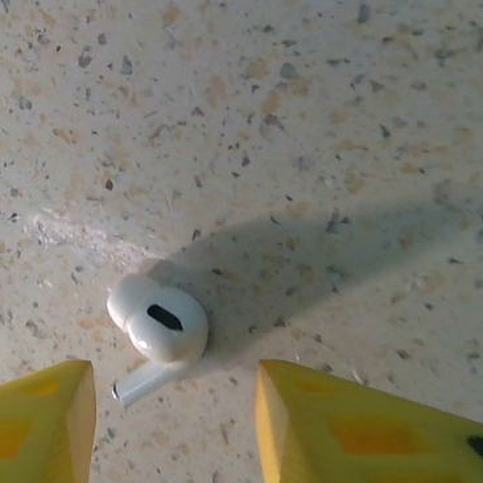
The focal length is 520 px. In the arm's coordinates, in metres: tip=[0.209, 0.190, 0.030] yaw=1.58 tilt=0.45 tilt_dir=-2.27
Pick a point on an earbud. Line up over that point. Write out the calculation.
Earbud: pixel (162, 321)
Going straight down, the gripper lands at: (197, 353)
Error right in the picture ~ -0.006 m
Error up in the picture ~ 0.007 m
Picture right, in the arm's axes = (cos(yaw), sin(yaw)) = (cos(1.58), sin(1.58)) = (-0.009, 1.000)
Picture up, in the arm's axes = (-sin(yaw), cos(yaw)) = (-1.000, -0.009)
Move = error right * picture right + error up * picture up = -0.006 * (-0.009, 1.000) + 0.007 * (-1.000, -0.009) = (-0.007, -0.006) m
Goal = tip + move = (0.209, 0.190) + (-0.007, -0.006) = (0.202, 0.184) m
Length of the move = sqrt((-0.007)**2 + (-0.006)**2) = 0.009 m
Lined up already (within 0.02 m)? 0.009 < 0.02, so yes
